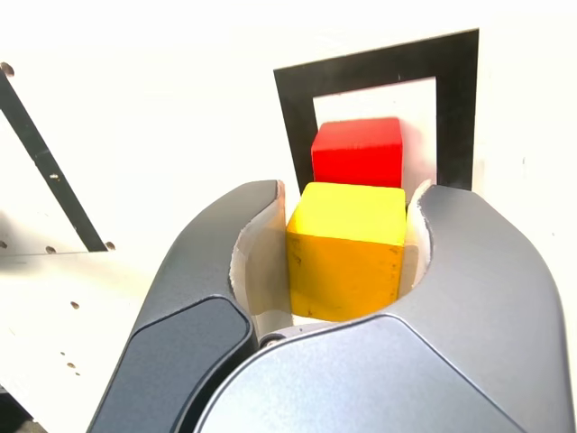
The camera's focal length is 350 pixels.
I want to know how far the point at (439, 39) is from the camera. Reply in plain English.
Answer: Roughly 0.162 meters from the viewpoint.
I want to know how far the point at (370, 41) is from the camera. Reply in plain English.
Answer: Roughly 0.168 meters from the viewpoint.
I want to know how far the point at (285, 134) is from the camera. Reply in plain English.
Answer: Roughly 0.202 meters from the viewpoint.
